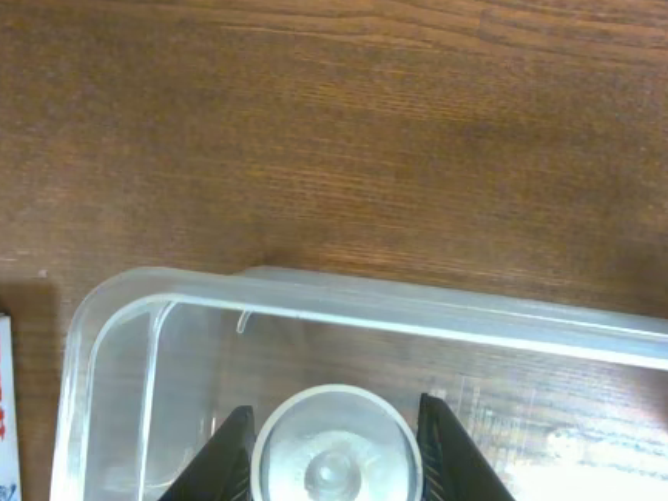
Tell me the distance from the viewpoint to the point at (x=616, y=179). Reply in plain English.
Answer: From the lens, the point at (x=616, y=179) is about 7.8 in away.
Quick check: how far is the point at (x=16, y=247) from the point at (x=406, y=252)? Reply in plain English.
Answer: The 3D distance between the point at (x=16, y=247) and the point at (x=406, y=252) comes to 6.6 in.
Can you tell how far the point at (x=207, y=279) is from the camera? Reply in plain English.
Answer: The picture puts the point at (x=207, y=279) at a depth of 4.3 in.
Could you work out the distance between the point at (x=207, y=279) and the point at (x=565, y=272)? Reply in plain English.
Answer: The distance separating the point at (x=207, y=279) and the point at (x=565, y=272) is roughly 6.0 in.
